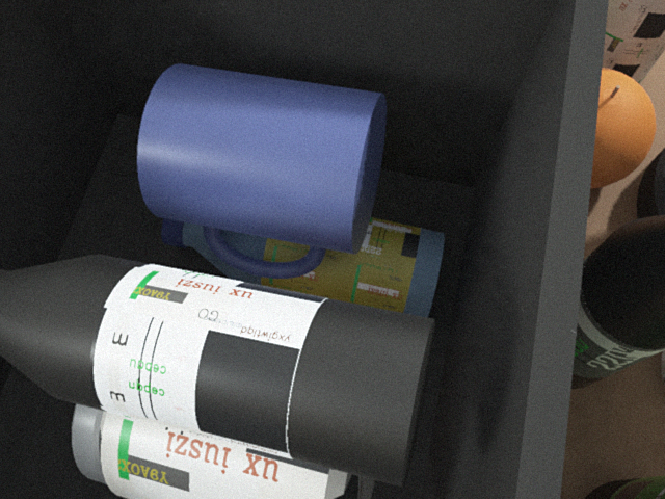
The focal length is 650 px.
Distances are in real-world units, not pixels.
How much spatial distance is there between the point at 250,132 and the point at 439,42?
0.114 metres

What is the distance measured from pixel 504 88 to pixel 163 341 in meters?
0.241

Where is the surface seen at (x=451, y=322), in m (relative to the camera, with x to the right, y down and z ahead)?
(0.079, 0.049, 0.433)

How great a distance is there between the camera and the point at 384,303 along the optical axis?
39.2 cm

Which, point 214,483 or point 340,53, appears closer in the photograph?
point 214,483

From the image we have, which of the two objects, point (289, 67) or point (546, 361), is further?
point (289, 67)

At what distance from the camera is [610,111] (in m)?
0.412

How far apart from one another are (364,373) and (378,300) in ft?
0.601

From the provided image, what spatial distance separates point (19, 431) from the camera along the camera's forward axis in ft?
1.338

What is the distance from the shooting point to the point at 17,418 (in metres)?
0.411

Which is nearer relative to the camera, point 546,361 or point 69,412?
point 546,361

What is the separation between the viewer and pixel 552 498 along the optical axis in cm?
19.2

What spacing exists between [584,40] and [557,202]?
73mm

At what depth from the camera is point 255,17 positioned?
14.05 inches

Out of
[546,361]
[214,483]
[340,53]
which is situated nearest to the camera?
[546,361]

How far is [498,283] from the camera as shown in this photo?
0.969 feet

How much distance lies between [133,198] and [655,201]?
0.363 meters

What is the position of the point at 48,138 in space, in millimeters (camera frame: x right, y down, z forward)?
(-178, -69, 407)

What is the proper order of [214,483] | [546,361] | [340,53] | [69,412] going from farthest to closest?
[69,412] > [340,53] > [214,483] > [546,361]

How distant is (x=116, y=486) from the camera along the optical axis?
290mm

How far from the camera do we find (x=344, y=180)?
11.76 inches

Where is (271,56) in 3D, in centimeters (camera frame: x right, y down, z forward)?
(-3.6, -11.5, 38.6)

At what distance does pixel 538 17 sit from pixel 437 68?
0.065 meters
